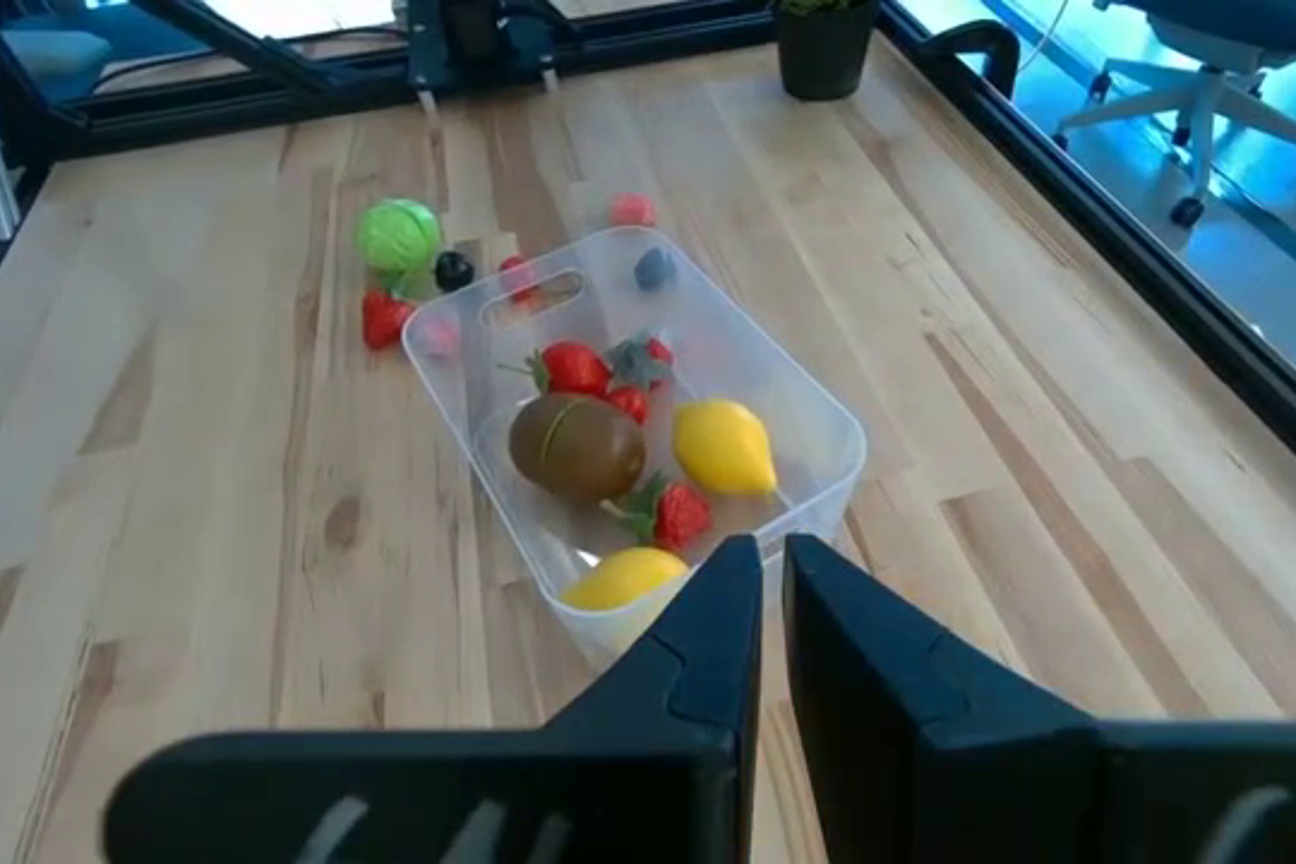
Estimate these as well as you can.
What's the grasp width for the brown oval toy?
6 cm
